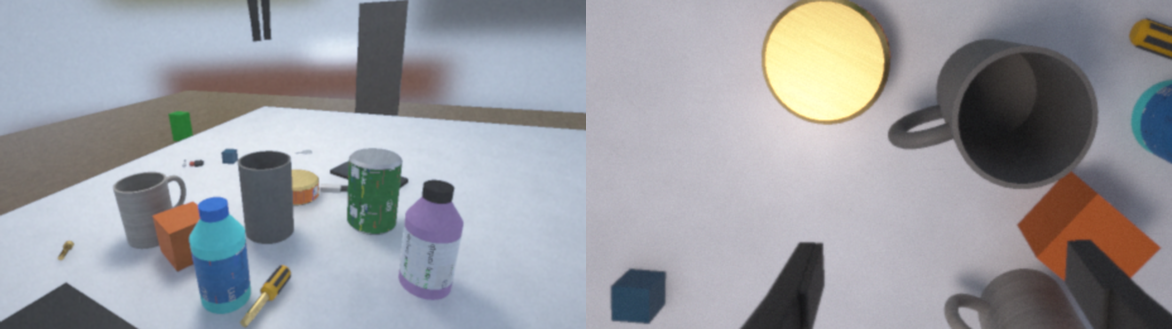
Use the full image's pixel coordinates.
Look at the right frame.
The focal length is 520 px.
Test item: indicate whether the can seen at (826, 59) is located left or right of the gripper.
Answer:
From what I can see, left.
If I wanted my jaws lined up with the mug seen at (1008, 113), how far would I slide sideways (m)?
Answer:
Maybe 0.069 m right.
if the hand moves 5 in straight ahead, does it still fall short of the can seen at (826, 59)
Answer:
Yep.
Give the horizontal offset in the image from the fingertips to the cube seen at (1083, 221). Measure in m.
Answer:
Best guess: 0.108 m right.
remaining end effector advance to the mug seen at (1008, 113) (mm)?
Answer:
About 262 mm, forward only.
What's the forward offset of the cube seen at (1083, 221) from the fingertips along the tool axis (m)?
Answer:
Still 0.207 m.
